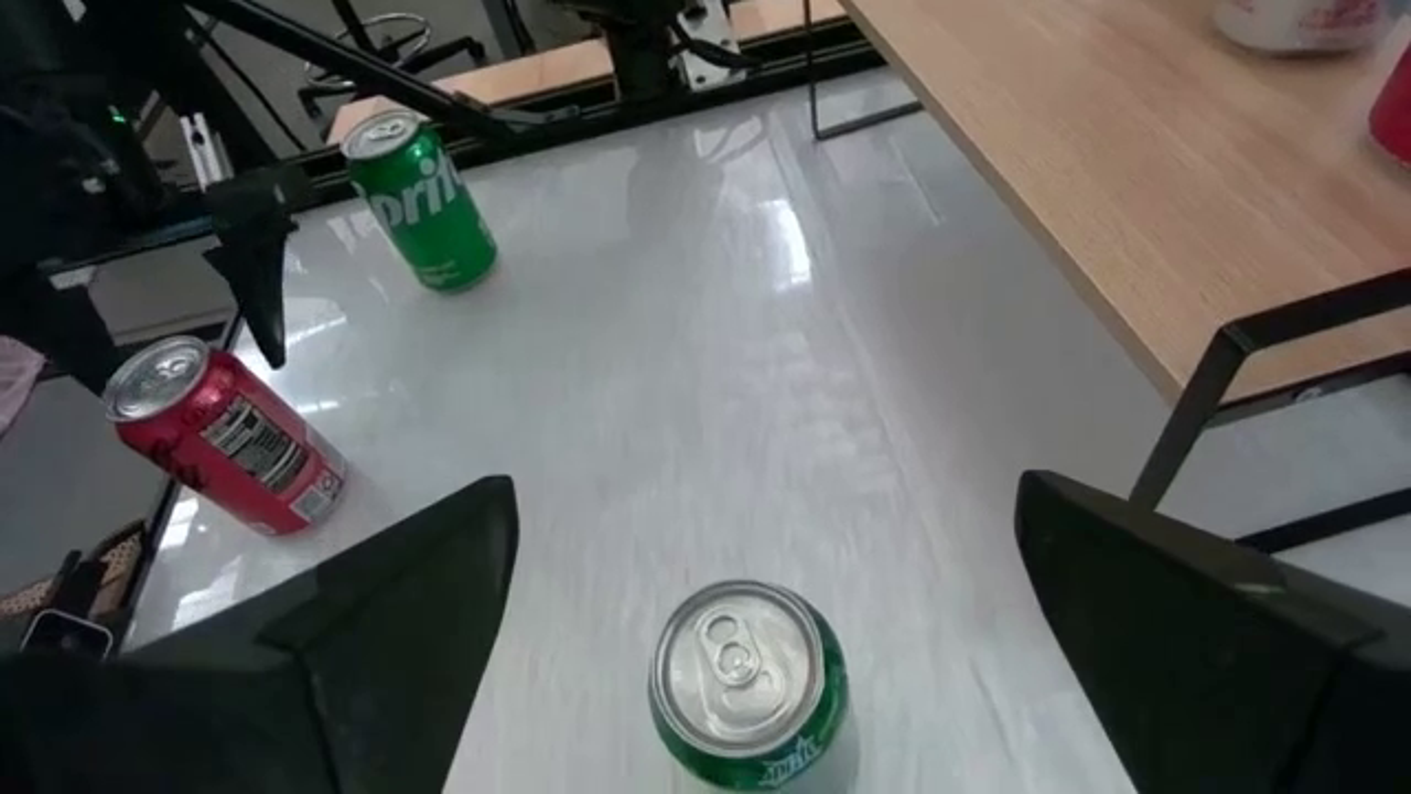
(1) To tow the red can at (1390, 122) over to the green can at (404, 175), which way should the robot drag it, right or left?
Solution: left
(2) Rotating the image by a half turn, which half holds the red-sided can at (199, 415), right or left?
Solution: right
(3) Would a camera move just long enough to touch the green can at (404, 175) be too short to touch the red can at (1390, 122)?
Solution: no
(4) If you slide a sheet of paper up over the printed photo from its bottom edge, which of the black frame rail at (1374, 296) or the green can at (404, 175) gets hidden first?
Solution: the black frame rail
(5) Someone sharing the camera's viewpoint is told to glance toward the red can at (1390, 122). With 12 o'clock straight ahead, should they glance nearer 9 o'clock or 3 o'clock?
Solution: 3 o'clock
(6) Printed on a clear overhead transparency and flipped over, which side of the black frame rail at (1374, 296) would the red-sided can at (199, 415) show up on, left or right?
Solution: right
